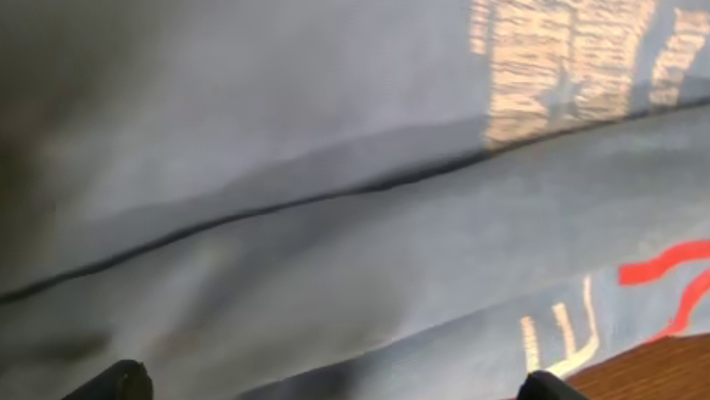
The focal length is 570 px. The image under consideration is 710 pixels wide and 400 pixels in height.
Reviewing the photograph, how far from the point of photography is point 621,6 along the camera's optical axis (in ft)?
0.499

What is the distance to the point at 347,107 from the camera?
13.1 cm

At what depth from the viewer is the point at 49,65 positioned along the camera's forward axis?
0.104 m

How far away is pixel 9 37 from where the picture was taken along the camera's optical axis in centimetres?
10.0

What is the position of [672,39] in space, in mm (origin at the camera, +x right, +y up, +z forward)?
(91, 46, 163)

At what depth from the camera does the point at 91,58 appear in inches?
4.19

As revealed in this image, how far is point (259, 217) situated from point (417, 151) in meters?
0.042

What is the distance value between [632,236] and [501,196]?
0.044 m

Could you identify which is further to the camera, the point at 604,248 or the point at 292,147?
the point at 604,248

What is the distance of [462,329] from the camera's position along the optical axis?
148 mm

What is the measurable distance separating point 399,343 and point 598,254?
0.058 m

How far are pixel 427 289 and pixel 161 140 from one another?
6.8cm

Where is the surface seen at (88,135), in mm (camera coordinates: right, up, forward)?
(-53, 13, 110)

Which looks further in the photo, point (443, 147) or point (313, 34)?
point (443, 147)

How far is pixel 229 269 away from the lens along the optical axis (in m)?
0.128

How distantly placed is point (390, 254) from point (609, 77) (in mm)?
83

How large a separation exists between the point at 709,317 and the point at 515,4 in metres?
0.132

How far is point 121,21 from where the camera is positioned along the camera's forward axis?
0.350 ft

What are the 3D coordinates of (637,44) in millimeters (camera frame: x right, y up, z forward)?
(79, 43, 159)

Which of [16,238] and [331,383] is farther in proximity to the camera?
[331,383]

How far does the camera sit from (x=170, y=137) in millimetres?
117

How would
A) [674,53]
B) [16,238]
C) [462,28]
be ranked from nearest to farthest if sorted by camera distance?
[16,238] < [462,28] < [674,53]

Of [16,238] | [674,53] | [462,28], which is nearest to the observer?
[16,238]
